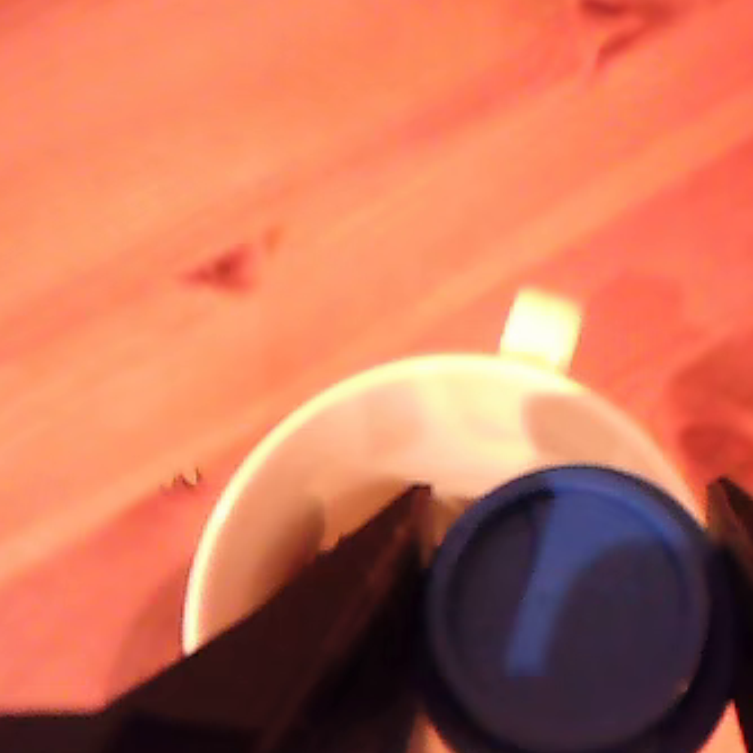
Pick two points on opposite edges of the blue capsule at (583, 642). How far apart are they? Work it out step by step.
True size ≈ 3.4 cm
Opposite edges: (420, 642), (733, 642)
Size in pixels = 733 − 420 = 313 px
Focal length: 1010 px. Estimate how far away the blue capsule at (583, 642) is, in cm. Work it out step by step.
Depth = focal length × true size ÷ size in pixels = 1010 × 3.4 ÷ 313 = 11.0 cm
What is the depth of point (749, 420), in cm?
26.5
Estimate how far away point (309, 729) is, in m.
0.082
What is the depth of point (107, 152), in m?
0.277
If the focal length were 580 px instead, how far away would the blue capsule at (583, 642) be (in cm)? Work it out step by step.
Depth = focal length × true size ÷ size in pixels = 580 × 3.4 ÷ 313 = 6.3 cm
